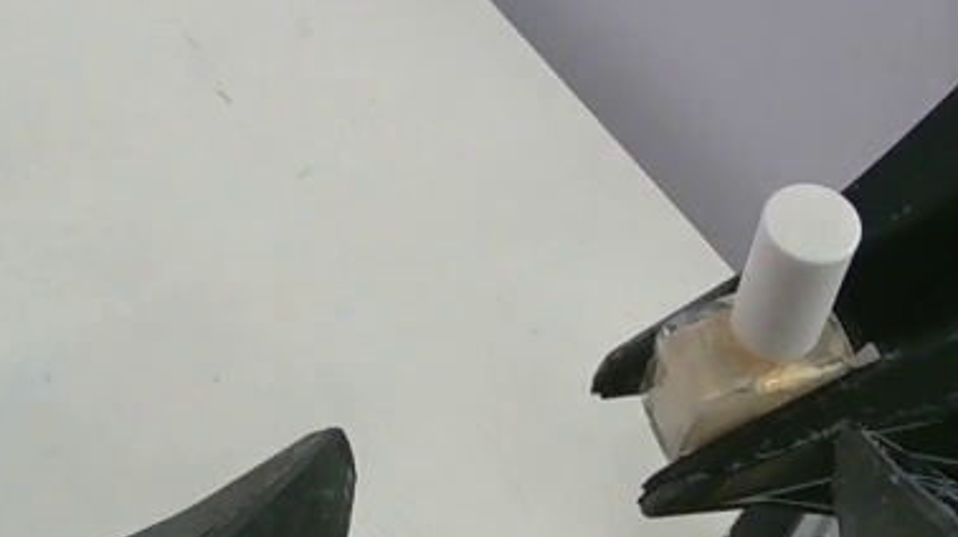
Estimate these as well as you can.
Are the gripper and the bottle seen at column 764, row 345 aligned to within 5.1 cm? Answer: yes
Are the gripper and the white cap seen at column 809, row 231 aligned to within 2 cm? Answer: no
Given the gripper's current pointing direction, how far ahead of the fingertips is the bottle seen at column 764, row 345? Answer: approximately 3 cm
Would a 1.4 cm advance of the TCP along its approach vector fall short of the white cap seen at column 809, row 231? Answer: yes
